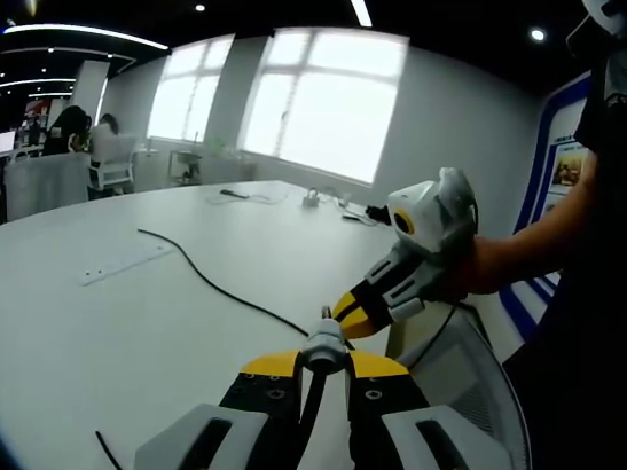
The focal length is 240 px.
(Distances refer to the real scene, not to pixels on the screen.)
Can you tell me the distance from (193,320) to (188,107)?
4.082 m

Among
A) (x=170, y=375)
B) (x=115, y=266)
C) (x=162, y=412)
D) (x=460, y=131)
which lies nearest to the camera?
(x=162, y=412)

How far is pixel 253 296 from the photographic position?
50.7cm

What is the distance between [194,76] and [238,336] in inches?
171.86

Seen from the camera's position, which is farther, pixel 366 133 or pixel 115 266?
pixel 366 133

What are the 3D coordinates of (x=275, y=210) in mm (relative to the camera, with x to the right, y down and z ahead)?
(-194, -127, 1231)

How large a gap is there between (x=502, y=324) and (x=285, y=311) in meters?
2.165

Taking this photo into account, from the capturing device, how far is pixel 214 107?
3029 millimetres

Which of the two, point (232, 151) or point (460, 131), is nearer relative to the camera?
point (460, 131)

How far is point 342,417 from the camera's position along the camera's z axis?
0.882 feet

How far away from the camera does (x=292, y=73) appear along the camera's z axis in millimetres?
2570

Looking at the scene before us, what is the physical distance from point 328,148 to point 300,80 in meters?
0.979

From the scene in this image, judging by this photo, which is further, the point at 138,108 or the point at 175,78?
the point at 138,108

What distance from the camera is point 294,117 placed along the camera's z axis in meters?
2.688

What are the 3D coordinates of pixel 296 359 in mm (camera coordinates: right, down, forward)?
(-8, 56, 99)

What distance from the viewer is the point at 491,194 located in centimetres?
194.1

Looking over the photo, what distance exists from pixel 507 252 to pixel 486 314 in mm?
2477

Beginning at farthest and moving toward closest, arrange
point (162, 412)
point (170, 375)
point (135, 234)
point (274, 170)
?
1. point (274, 170)
2. point (135, 234)
3. point (170, 375)
4. point (162, 412)

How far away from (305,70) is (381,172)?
160.2 centimetres

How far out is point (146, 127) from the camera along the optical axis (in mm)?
3579

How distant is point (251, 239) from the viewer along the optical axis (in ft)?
2.638

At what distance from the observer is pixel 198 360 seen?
305 mm

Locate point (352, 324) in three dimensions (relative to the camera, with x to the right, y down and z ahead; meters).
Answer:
(0.037, 0.087, 0.221)
